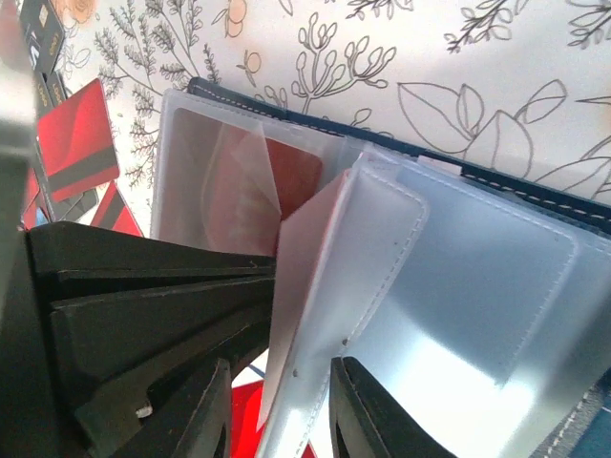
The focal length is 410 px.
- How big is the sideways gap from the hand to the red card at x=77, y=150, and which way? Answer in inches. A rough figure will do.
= left 5
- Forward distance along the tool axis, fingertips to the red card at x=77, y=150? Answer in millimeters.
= 164
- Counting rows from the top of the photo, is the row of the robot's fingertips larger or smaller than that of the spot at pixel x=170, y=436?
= smaller
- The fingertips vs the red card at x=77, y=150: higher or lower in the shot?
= lower
